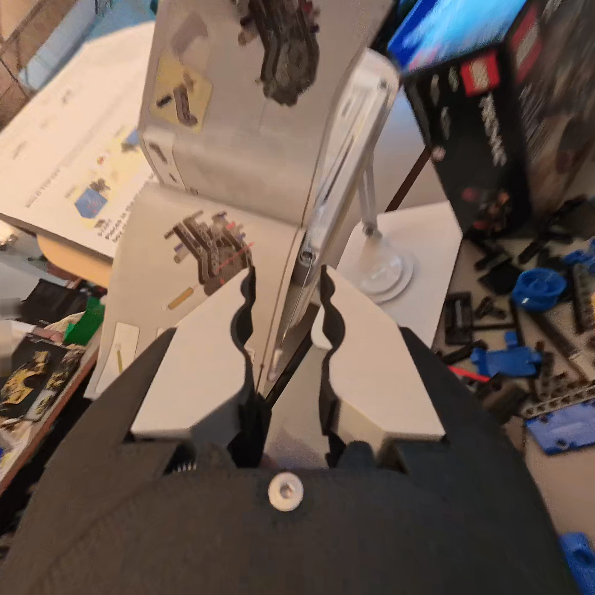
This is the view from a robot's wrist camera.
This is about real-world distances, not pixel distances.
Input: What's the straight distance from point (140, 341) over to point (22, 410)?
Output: 1718 mm
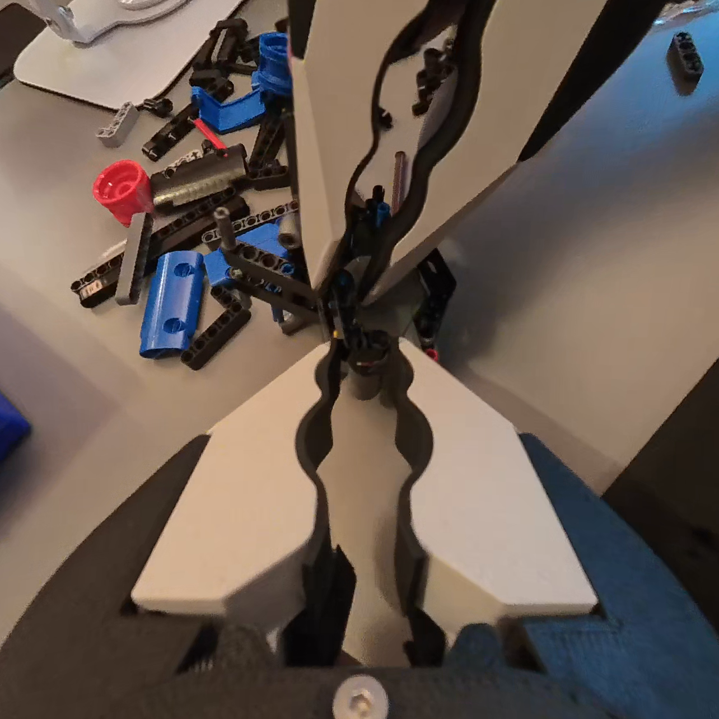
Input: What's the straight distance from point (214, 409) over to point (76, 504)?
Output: 74 mm
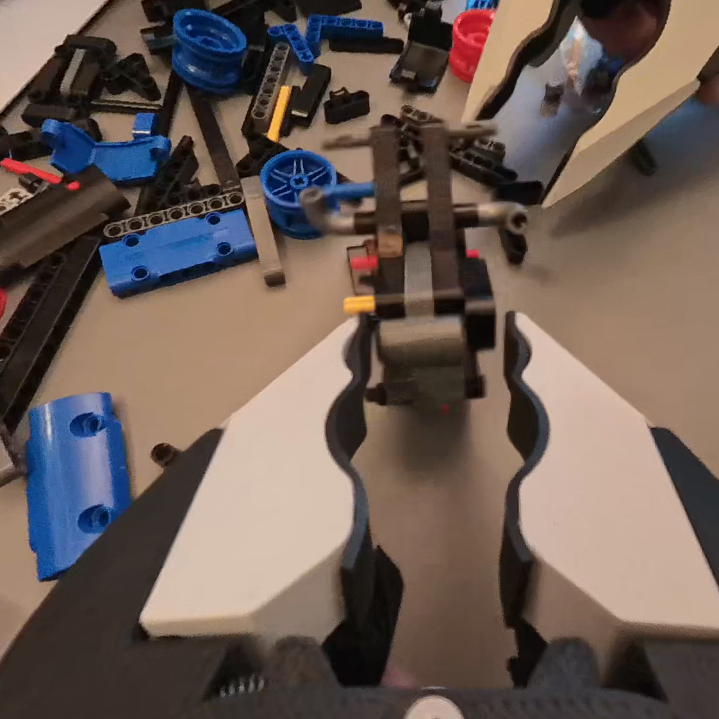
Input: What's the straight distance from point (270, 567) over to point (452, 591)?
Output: 111 mm
